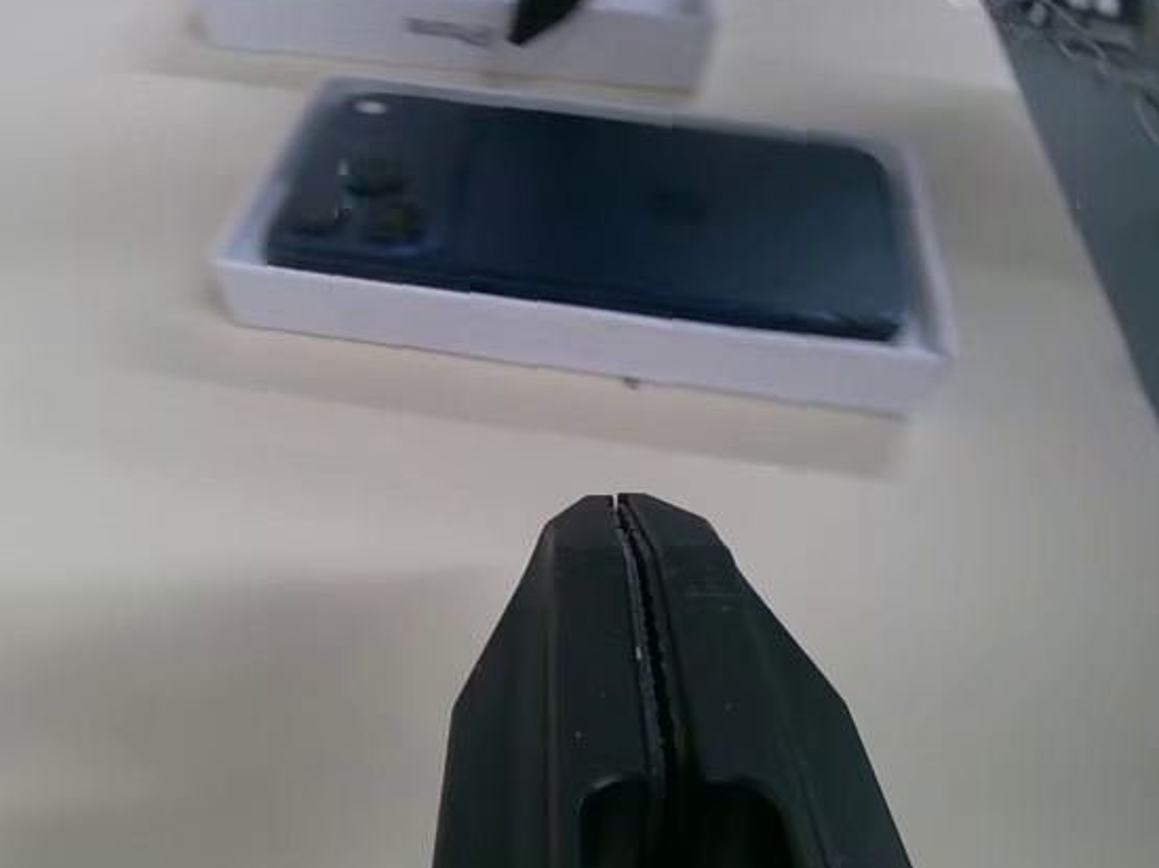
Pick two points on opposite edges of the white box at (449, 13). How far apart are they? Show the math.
True size: about 17.7 cm
Opposite edges: (199, 13), (717, 13)
Apparent size = 717 - 199 = 518 px
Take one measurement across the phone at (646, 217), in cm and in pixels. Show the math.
True size: about 15.0 cm
Opposite edges: (291, 182), (902, 243)
Apparent size = sqrt((902 - 291)^2 + (243 - 182)^2) = 614 px
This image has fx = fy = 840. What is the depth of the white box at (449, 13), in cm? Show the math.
Depth = focal length * true size / apparent size = 840 * 17.7 / 518 = 28.7 cm
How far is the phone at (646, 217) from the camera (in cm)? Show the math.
Depth = focal length * true size / apparent size = 840 * 15.0 / 614 = 20.5 cm
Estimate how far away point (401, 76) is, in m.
0.285
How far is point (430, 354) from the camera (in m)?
0.200
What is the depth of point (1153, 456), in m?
0.190
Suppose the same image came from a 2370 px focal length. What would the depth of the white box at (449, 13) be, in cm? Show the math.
Depth = focal length * true size / apparent size = 2370 * 17.7 / 518 = 81.0 cm
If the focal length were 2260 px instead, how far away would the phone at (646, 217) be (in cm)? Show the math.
Depth = focal length * true size / apparent size = 2260 * 15.0 / 614 = 55.2 cm
